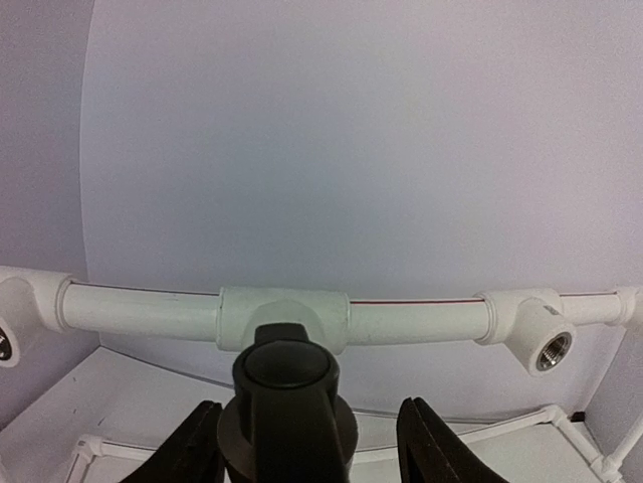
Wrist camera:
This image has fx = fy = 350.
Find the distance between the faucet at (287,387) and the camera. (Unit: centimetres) 6.7 centimetres
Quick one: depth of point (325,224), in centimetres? 53.6 centimetres
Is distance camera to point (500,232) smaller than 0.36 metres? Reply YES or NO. NO
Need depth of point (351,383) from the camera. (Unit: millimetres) 613 millimetres
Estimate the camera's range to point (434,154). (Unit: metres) 0.482 metres
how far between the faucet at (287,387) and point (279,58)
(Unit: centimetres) 51.8 centimetres
